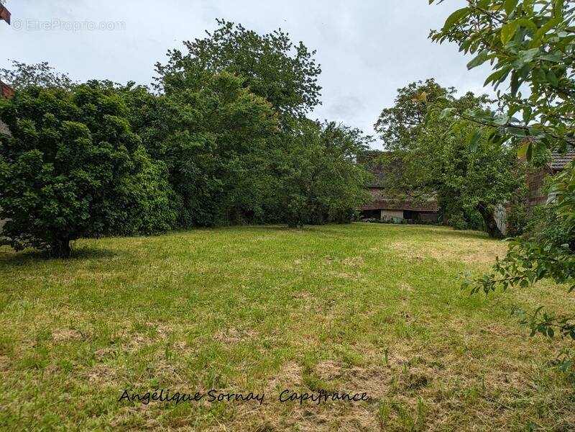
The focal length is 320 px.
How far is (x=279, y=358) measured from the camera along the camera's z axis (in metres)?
2.85

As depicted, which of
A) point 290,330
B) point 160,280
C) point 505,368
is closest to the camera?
point 505,368

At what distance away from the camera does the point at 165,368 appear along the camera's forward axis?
263cm

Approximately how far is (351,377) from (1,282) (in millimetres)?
5335

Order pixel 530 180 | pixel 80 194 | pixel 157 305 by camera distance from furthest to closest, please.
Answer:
pixel 530 180, pixel 80 194, pixel 157 305

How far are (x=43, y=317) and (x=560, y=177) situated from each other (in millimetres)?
4884

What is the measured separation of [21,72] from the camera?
27.3 m

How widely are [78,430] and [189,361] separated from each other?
3.00 feet

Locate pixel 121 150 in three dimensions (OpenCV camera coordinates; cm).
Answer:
(-353, -140, 686)

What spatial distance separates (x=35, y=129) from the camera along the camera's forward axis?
6.07 m

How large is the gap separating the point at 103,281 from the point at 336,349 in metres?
3.99

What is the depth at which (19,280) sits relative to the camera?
5027 millimetres

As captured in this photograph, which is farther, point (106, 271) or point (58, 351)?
point (106, 271)

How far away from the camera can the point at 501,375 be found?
2650mm

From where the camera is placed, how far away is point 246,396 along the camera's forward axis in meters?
2.30

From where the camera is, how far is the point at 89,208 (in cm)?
666

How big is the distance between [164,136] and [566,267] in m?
15.4

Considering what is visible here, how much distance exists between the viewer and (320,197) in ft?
56.3

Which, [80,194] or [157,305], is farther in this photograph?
[80,194]

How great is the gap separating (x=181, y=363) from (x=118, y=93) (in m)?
14.0

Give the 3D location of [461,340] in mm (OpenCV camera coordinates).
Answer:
(1791, 1281, 3322)

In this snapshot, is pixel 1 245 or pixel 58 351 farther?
pixel 1 245

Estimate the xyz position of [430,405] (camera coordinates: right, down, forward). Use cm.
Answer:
(100, 132, 226)
